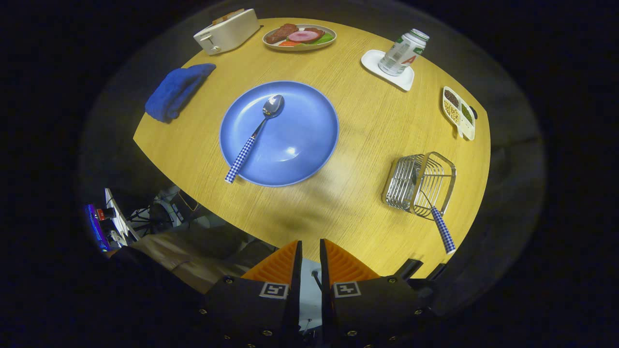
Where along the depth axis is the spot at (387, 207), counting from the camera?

10.7 inches

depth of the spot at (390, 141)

10.7 inches

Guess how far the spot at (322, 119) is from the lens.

10.2 inches

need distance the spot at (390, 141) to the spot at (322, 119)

5.4 inches

